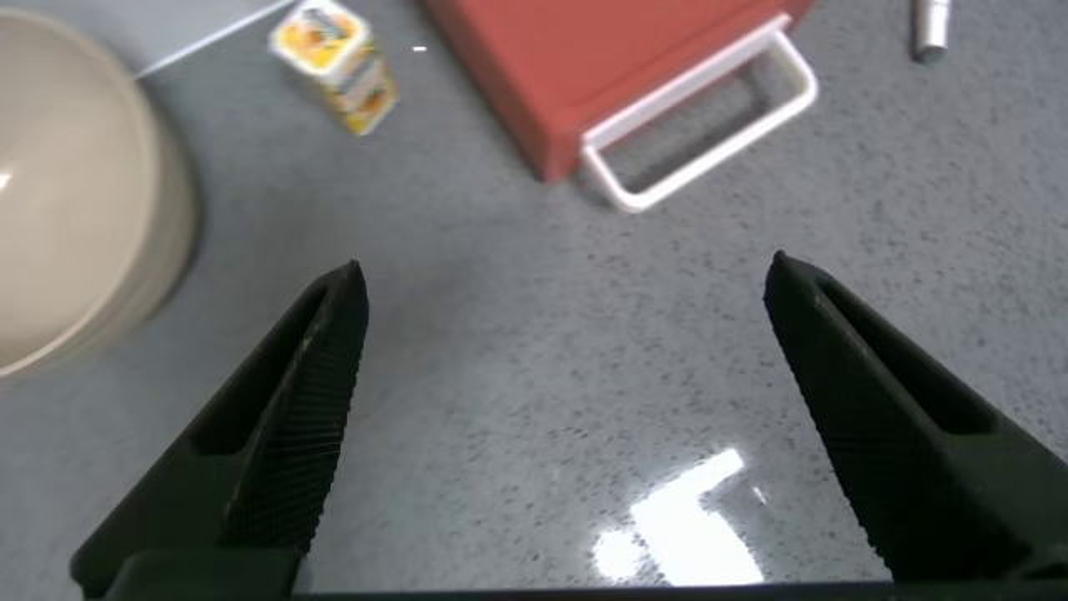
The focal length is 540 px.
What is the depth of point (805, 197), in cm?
36.2
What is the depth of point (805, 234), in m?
0.358
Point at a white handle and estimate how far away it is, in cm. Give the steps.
Location: (765, 40)
Endpoints: (595, 182), (801, 58)
Span in the image = √((801 - 595)² + (182 - 58)²) = 240 px
Physical span ≈ 15.1 cm
Distance from the camera = focal length · physical span / span in the image = 540 · 15.1 / 240 = 34.0 cm
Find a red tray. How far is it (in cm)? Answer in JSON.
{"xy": [569, 59], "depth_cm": 29.8}
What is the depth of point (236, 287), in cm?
35.2
